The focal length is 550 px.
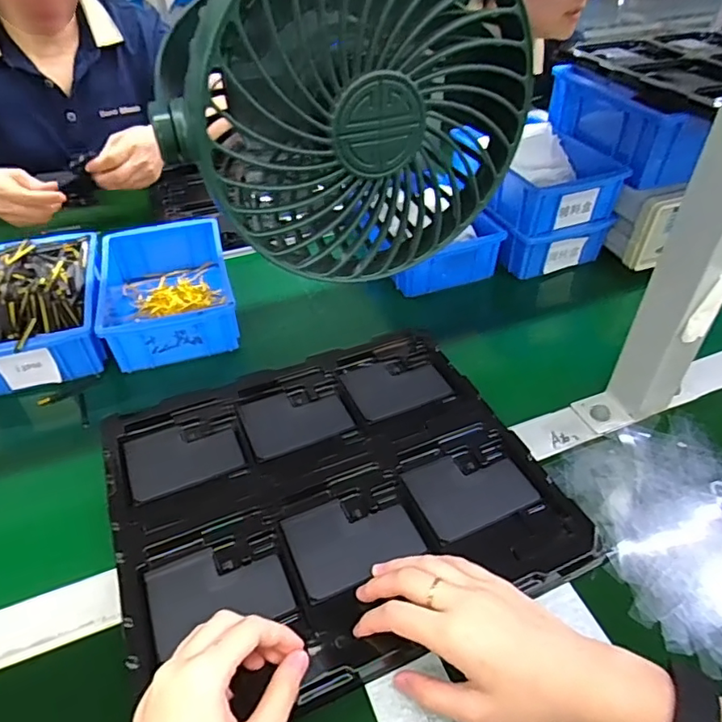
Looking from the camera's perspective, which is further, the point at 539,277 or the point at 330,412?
the point at 539,277

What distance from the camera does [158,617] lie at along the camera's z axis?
0.366 m

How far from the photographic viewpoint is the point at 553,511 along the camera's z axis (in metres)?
0.422

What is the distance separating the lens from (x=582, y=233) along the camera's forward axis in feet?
2.285

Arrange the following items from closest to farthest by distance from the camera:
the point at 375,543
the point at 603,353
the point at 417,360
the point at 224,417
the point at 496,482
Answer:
the point at 375,543 < the point at 496,482 < the point at 224,417 < the point at 417,360 < the point at 603,353

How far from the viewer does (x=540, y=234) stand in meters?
0.658

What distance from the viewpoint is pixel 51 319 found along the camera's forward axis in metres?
0.544

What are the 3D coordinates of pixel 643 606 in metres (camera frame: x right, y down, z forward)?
(0.200, 0.175, 0.388)

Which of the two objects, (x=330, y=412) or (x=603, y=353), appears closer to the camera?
(x=330, y=412)

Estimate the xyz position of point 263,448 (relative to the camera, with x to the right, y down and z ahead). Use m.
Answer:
(-0.083, 0.075, 0.468)

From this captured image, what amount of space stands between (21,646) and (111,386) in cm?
26.8

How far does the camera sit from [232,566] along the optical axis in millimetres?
391

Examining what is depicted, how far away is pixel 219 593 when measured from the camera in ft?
1.242

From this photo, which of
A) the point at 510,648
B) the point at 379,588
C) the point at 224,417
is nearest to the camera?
the point at 510,648

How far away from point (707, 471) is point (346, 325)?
0.418 meters

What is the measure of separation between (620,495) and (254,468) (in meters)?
0.305

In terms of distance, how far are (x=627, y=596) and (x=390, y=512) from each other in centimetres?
18.0

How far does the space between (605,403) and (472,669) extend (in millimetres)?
311

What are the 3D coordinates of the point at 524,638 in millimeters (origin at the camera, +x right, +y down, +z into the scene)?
(95, 161, 316)

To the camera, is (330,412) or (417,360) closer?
(330,412)

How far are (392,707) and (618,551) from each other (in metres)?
0.208

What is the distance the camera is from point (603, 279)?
0.730m

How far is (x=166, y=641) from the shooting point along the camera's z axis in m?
0.354
